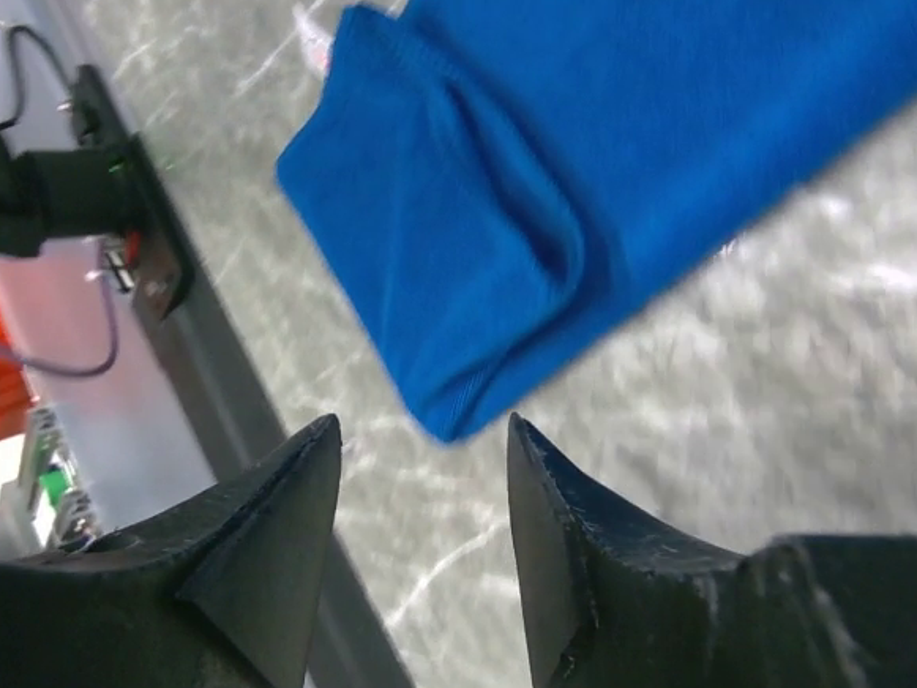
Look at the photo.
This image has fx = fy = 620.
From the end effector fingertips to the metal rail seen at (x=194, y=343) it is 34.8 cm.
